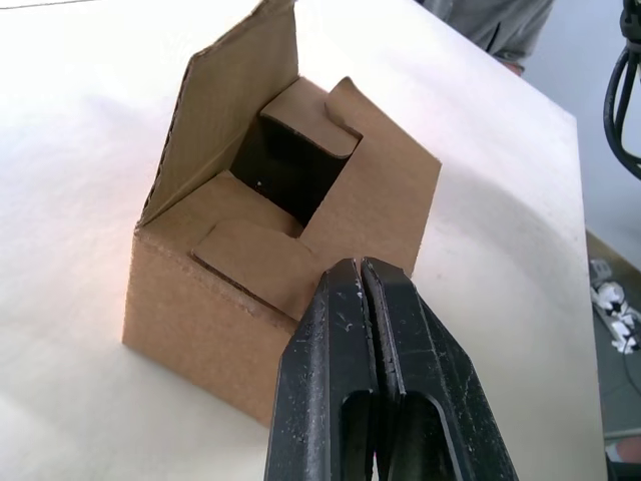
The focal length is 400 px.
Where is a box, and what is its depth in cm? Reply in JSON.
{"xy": [236, 205], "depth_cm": 10.9}
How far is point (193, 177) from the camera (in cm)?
10.1
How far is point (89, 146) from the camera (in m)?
0.172
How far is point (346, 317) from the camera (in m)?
0.067
